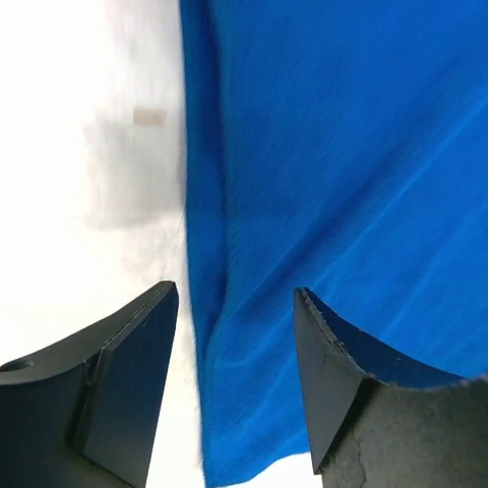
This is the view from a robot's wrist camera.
Align with the blue towel at column 381, row 144: left or right?
Right.

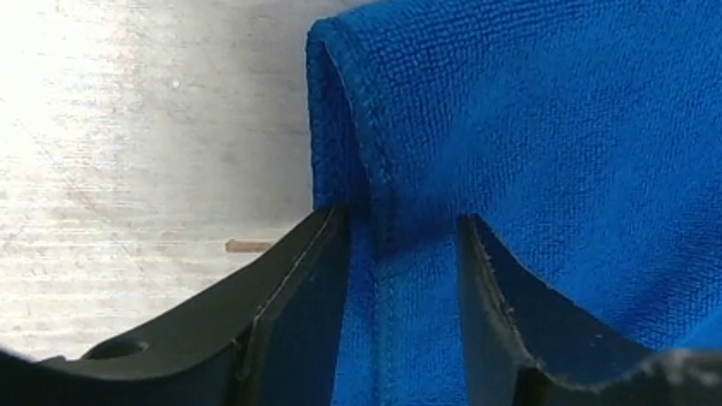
Align with the blue towel at column 719, row 136: left or right?
Right.

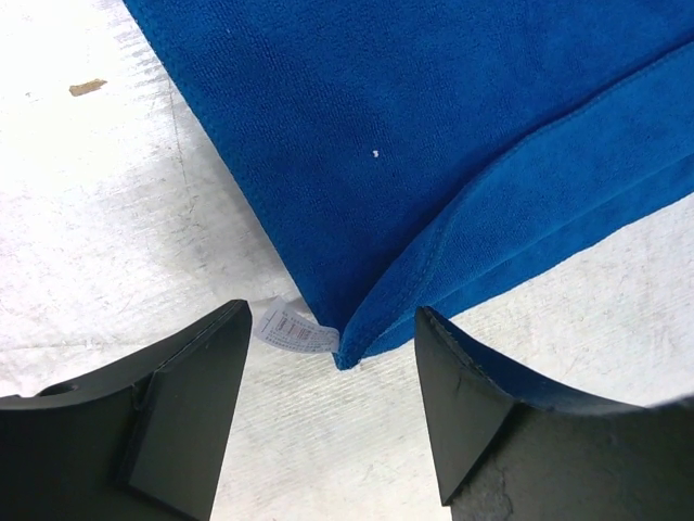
Align with the small white tag at column 283, row 328: left or right?
Left.

